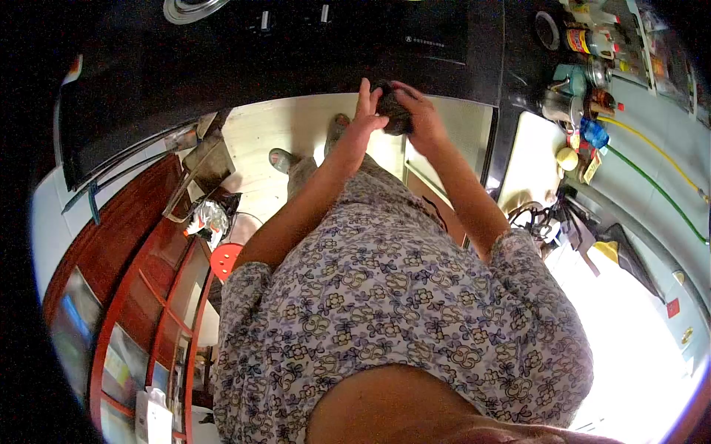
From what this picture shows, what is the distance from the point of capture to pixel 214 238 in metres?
0.97

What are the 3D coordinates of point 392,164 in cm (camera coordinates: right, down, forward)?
(7.2, -40.5, 145.3)

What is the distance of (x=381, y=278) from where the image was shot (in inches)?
8.21

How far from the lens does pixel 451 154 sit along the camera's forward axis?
32.6cm

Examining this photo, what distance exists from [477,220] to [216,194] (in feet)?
3.76

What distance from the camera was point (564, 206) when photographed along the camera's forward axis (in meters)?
0.76

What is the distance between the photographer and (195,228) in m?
0.89

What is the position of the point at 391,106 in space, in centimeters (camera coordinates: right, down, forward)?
(1.7, -19.6, 33.4)

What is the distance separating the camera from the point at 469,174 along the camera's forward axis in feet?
1.10

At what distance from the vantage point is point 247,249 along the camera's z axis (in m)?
0.26

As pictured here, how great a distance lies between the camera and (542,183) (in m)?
0.65

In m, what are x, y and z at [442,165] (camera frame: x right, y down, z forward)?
(0.097, -0.097, 0.344)

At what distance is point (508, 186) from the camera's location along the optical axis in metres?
0.61
